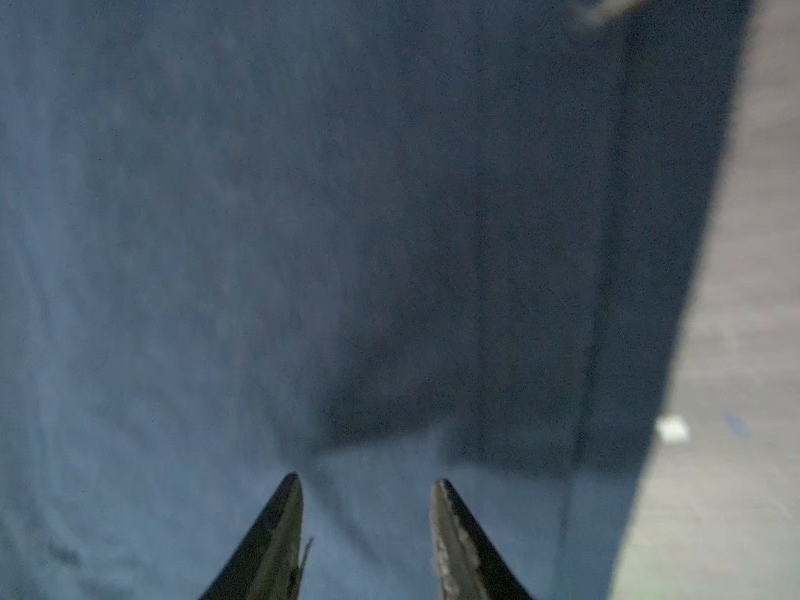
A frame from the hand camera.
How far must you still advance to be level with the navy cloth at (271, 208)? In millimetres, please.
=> 27 mm
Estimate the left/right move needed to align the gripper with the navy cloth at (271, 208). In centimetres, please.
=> left by 2.4 cm
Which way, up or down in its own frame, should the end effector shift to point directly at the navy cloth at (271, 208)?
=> up
